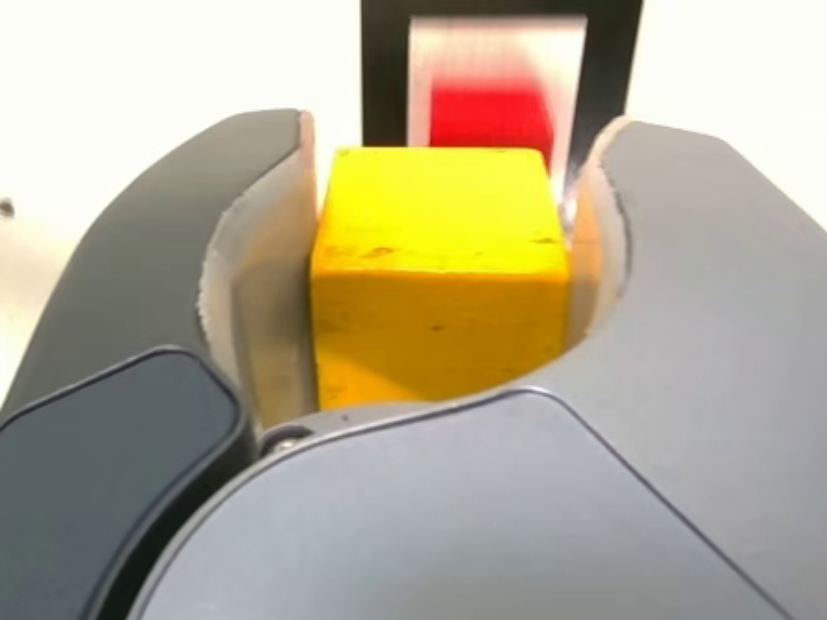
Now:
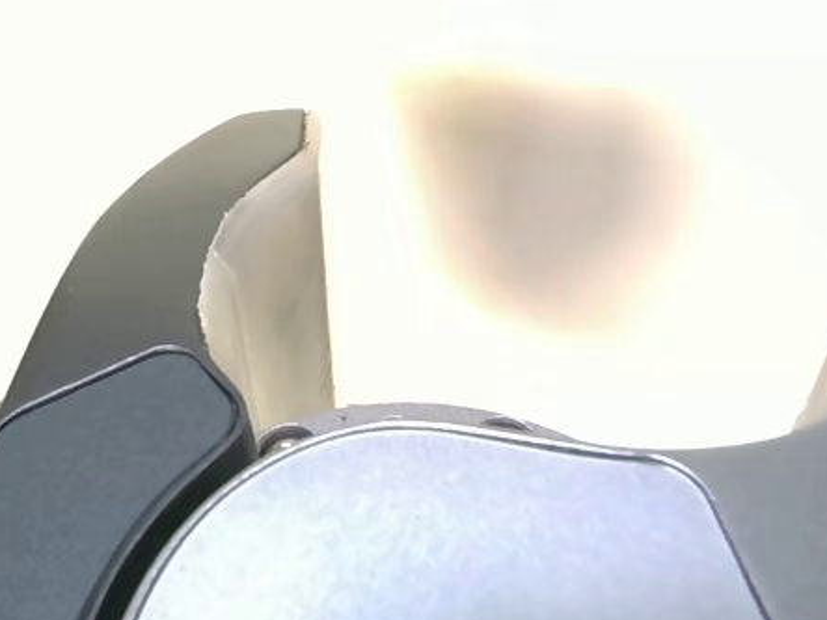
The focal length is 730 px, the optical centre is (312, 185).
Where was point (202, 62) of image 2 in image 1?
out of view
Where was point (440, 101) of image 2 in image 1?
out of view
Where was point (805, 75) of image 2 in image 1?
out of view
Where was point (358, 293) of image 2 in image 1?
out of view
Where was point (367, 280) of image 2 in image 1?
out of view
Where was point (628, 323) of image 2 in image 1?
out of view
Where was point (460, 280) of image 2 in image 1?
out of view
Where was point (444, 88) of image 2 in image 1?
out of view
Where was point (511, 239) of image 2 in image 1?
out of view
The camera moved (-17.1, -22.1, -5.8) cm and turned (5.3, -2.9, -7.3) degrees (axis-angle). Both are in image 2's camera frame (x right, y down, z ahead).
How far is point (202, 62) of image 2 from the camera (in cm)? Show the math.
Same point in image 1: out of view, so can't triangulate
Depth: about 29.6 cm
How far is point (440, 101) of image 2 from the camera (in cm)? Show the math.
Same point in image 1: out of view, so can't triangulate
Depth: about 27.8 cm
